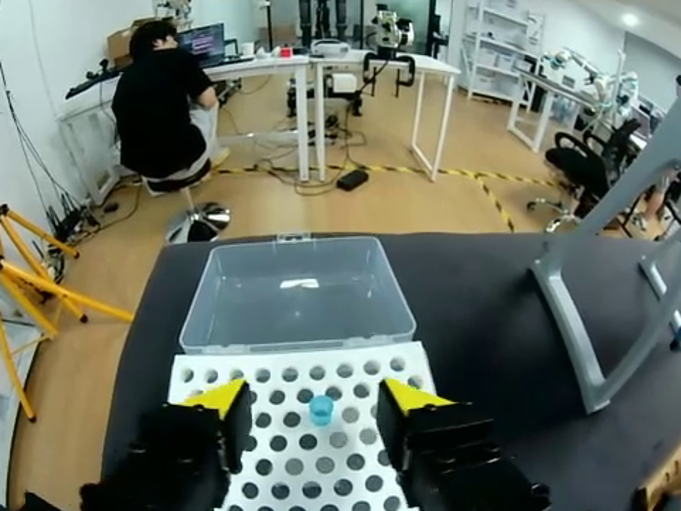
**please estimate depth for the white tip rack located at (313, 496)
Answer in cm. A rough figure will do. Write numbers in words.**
Ten centimetres

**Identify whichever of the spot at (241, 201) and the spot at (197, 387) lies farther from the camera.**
The spot at (241, 201)

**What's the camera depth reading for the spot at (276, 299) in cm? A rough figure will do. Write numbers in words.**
Twenty-three centimetres

